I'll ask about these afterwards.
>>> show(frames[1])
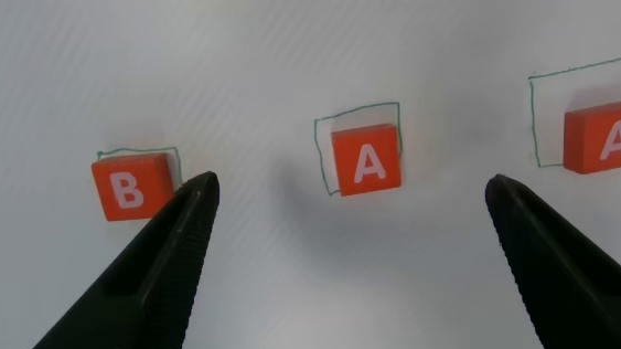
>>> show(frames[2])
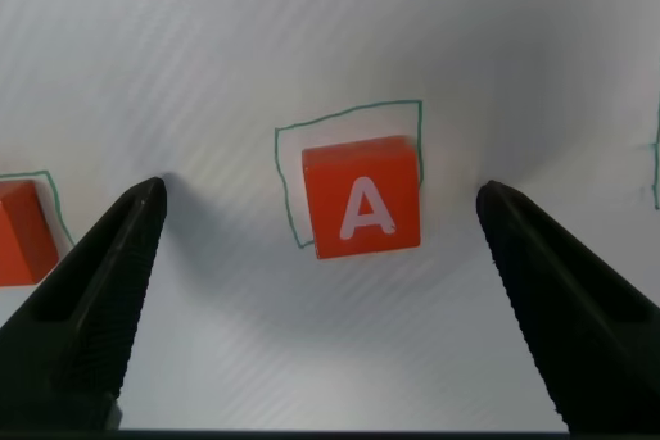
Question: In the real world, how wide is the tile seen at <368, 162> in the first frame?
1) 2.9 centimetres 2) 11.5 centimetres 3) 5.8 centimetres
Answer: 1

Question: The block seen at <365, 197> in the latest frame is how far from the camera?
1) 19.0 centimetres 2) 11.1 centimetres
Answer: 2

